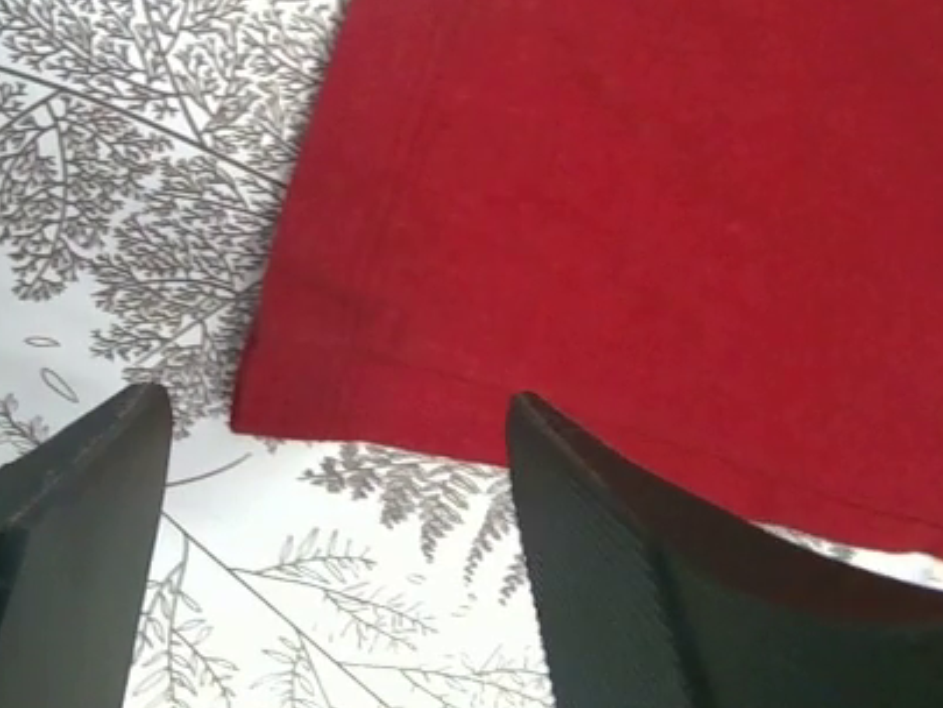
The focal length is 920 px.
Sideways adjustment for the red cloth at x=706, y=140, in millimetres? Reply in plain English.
The left-right offset of the red cloth at x=706, y=140 with respect to the end effector is 78 mm right.

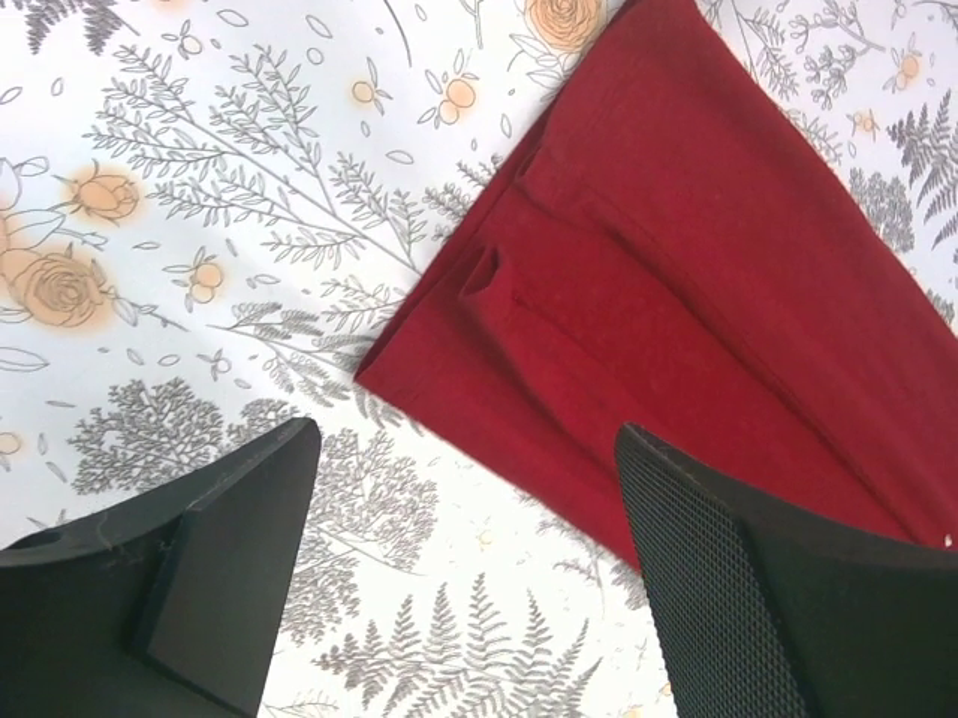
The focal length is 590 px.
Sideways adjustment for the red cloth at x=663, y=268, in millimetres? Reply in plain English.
The left-right offset of the red cloth at x=663, y=268 with respect to the end effector is 96 mm right.

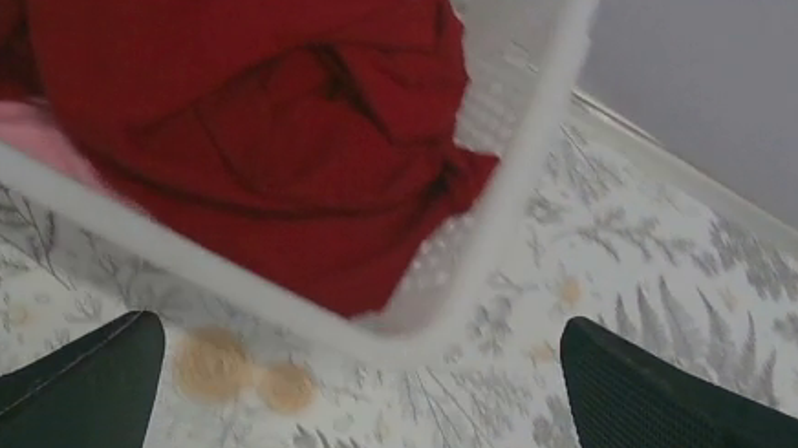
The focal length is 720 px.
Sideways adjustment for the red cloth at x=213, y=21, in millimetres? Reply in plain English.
The left-right offset of the red cloth at x=213, y=21 with respect to the end effector is 65 mm left.

